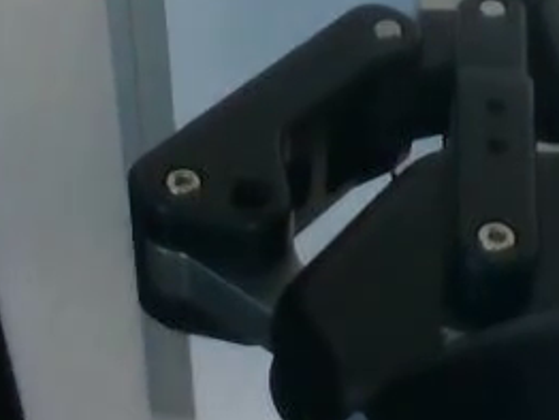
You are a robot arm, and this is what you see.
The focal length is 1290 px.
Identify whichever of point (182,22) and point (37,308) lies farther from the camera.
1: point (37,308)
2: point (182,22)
1: point (37,308)
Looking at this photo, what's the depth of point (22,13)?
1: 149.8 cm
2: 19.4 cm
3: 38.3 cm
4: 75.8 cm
3: 38.3 cm
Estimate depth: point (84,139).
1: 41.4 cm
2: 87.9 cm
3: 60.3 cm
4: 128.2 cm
1: 41.4 cm
